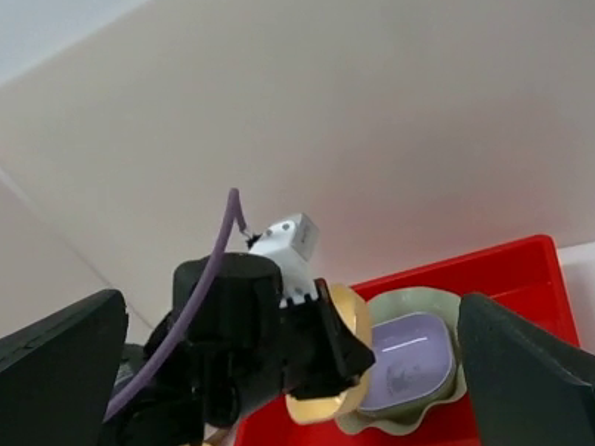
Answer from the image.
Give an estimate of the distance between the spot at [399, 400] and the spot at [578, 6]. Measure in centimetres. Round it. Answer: about 47 centimetres
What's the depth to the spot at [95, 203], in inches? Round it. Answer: about 39 inches
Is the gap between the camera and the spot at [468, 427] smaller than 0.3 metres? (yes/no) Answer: no
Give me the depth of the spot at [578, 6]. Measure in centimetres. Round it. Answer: about 59 centimetres
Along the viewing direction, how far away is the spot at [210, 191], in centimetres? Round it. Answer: about 90 centimetres
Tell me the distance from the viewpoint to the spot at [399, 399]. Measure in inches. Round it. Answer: about 28 inches
